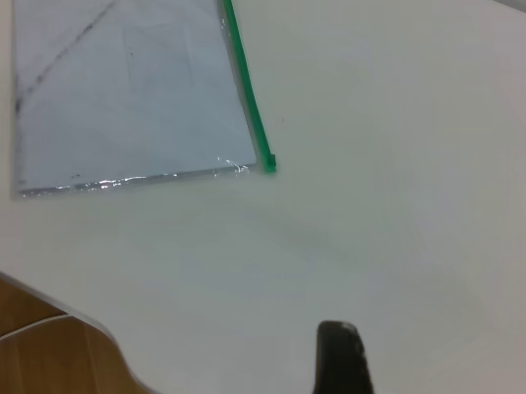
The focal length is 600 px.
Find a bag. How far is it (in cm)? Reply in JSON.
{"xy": [126, 87], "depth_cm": 60.2}
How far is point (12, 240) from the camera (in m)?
0.505
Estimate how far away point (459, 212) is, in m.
0.561
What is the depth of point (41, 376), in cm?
121.2
